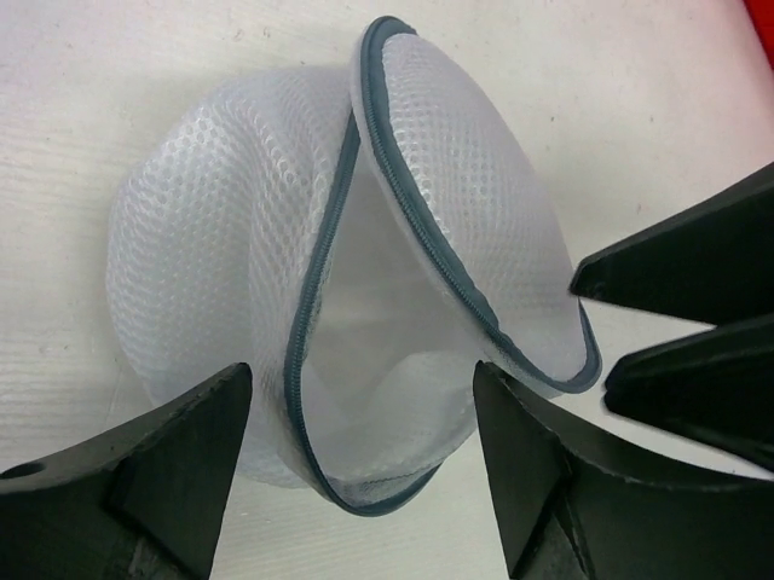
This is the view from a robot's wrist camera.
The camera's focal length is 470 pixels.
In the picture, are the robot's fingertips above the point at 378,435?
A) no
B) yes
B)
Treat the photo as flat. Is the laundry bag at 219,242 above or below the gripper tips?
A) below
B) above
B)
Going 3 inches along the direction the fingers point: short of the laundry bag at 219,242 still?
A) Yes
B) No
B)
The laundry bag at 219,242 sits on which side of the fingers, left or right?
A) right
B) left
B)
